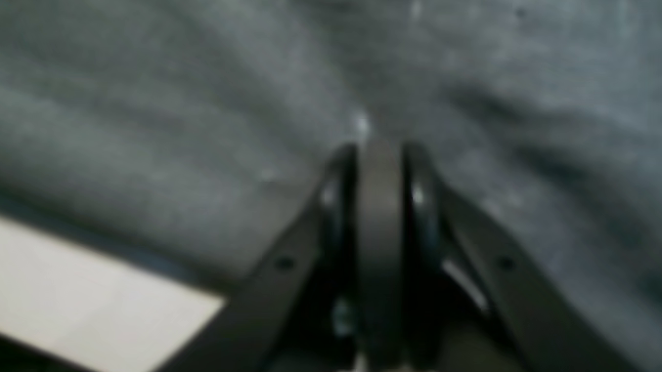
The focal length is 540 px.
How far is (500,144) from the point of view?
0.129 m

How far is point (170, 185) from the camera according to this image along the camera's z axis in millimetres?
137

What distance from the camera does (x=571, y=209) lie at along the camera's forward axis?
0.124m

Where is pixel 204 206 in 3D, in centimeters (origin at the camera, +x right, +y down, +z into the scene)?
(-3.0, 0.5, 13.4)

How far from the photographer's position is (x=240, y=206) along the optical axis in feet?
0.438

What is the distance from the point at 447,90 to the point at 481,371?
0.076m

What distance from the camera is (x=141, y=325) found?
14.3 centimetres

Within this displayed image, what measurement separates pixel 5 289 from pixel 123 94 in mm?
61

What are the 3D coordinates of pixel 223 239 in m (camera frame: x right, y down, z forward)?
(-0.025, 0.013, 0.132)

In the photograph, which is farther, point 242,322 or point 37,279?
point 37,279

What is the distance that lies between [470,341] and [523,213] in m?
0.056

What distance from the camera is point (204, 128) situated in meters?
0.139

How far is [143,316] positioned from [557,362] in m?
0.113

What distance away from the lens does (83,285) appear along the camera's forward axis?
146 mm

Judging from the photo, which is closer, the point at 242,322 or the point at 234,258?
the point at 242,322

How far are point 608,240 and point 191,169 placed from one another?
0.339ft

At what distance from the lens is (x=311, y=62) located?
13.9cm

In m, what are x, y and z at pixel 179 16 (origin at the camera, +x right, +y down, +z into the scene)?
(-0.038, -0.043, 0.146)

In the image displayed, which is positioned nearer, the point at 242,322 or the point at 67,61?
the point at 242,322

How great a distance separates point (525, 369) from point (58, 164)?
12.2 centimetres

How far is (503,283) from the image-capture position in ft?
0.241
